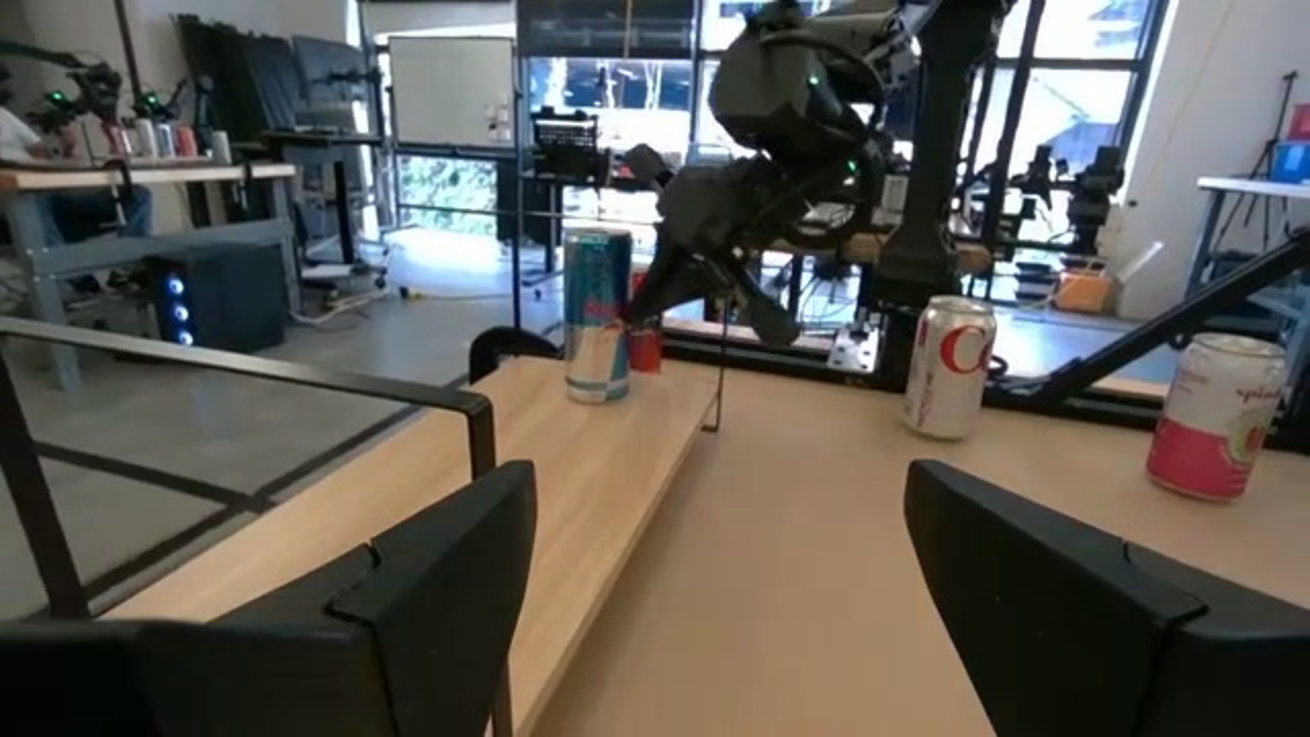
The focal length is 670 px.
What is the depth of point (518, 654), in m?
0.282
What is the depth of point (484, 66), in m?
3.212
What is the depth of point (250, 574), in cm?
31.3
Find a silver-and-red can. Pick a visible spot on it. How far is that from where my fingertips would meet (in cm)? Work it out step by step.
Where the fingertips would meet: pixel (723, 491), depth: about 11.0 cm
Silver-and-red can: pixel (1225, 389), depth: about 48.8 cm
Ahead = object depth - fingertip depth = 48.8 - 11.0 = 37.8 cm
Right of the fingertips: about 40.8 cm
Down from the fingertips: about -0.8 cm
Distance = sqrt(ahead^2 + right^2 + down^2) = sqrt(37.8^2 + 40.8^2 + (-0.8)^2) = 55.6 cm
